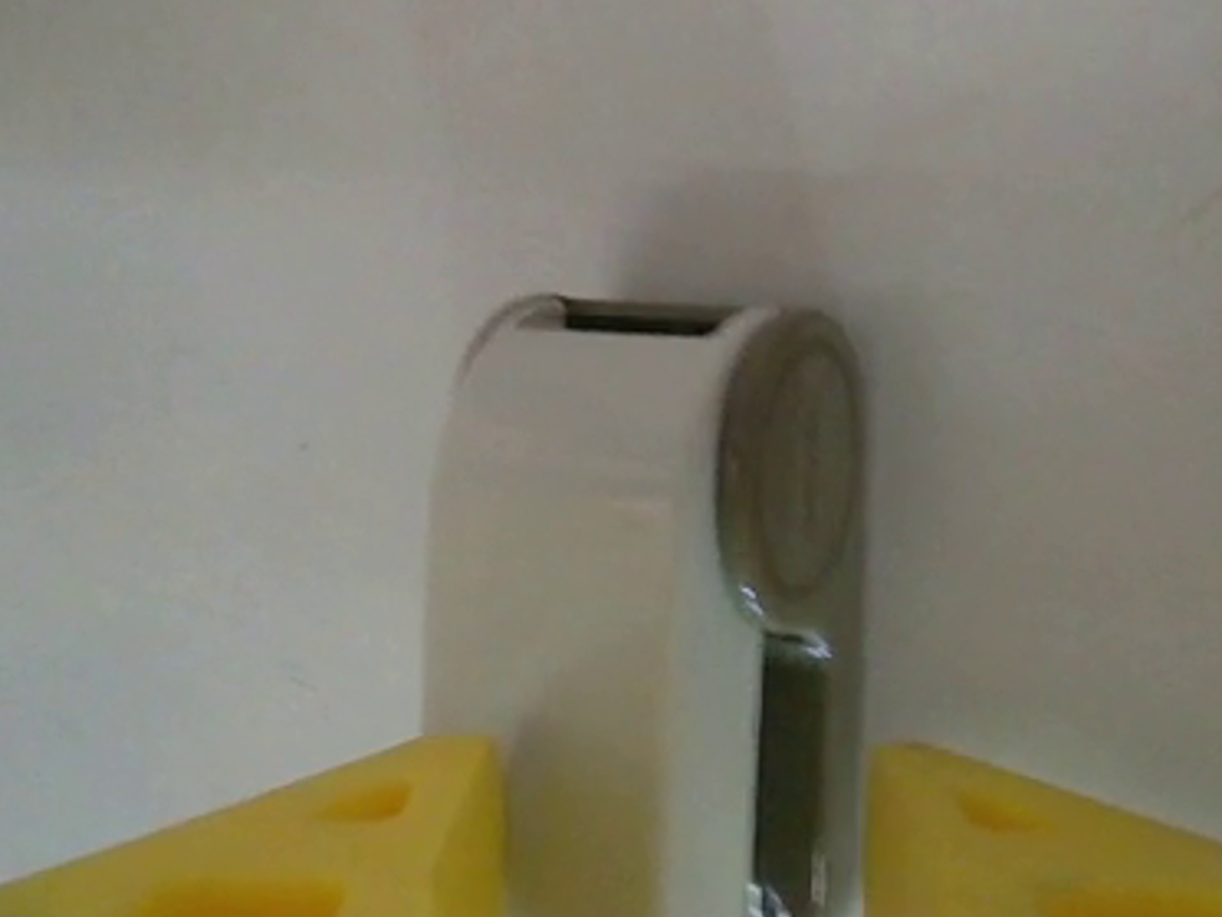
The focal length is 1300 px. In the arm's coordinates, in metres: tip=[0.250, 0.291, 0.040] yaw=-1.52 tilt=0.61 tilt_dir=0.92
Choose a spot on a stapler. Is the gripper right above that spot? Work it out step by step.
Stapler: pixel (625, 606)
Going straight down, the gripper lands at: (689, 803)
Error right in the picture ≈ -0.002 m
Error up in the picture ≈ 0.015 m
Picture right, in the arm's axes = (cos(yaw), sin(yaw)) = (cos(-1.52), sin(-1.52)) = (0.051, -0.999)
Picture up, in the arm's axes = (-sin(yaw), cos(yaw)) = (0.999, 0.051)
Move = error right × picture right + error up × picture up = -0.002 × (0.051, -0.999) + 0.015 × (0.999, 0.051) = (0.015, 0.003) m
Target = tip + move = (0.250, 0.291) + (0.015, 0.003) = (0.265, 0.294) m
Length of the move = √(0.015² + 0.003²) = 0.015 m
Lined up (within 0.02 m)? 0.015 < 0.02, so yes
